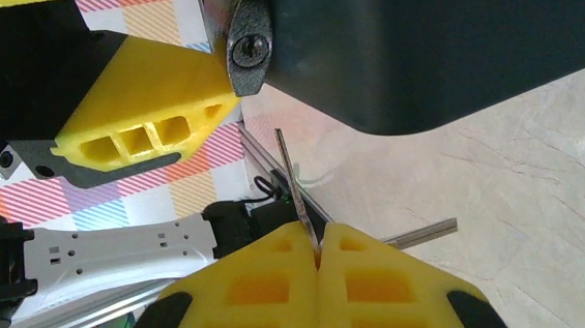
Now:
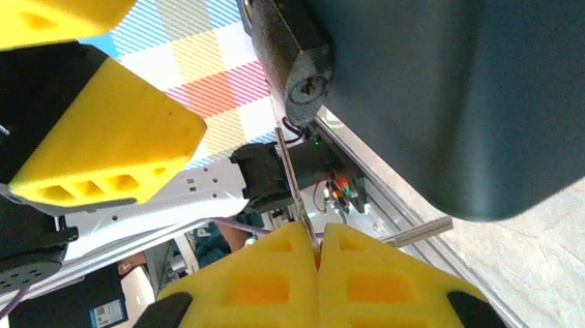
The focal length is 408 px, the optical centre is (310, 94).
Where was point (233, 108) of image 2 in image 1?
[207, 169]
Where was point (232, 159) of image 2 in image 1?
[204, 216]
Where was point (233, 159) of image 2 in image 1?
[205, 216]
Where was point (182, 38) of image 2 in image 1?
hidden
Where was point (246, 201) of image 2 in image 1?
[212, 260]
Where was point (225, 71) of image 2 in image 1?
hidden
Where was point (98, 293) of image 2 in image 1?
out of view
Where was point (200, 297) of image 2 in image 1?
on the gripper
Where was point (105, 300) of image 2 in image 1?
out of view
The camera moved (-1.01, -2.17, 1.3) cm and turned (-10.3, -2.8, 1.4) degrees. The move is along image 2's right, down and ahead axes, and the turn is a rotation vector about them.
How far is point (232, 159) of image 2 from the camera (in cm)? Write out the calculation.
In image 1: (204, 216)
Lens distortion: small
With the camera's turn undone = (204, 216) rotated by (10.3, 2.8, -1.4) degrees = (230, 141)
Parallax in y = 141 - 159 = -18 px
Pixels from centre = 141 - 94 = 47 px
Depth = (focal length * move down - pixels from centre * move ahead) / parallax = (408 * (-2.17) - 47 * 1.3) / (-18) = (-885.36 - 61.1) / (-18) = -946.46 / (-18) = 52.6 cm
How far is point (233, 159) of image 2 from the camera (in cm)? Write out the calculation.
In image 1: (205, 216)
Lens distortion: small
With the camera's turn undone = (205, 216) rotated by (10.3, 2.8, -1.4) degrees = (231, 141)
Parallax in y = 141 - 159 = -18 px
Pixels from centre = 141 - 94 = 47 px
Depth = (focal length * move down - pixels from centre * move ahead) / parallax = (408 * (-2.17) - 47 * 1.3) / (-18) = (-885.36 - 61.1) / (-18) = -946.46 / (-18) = 52.6 cm
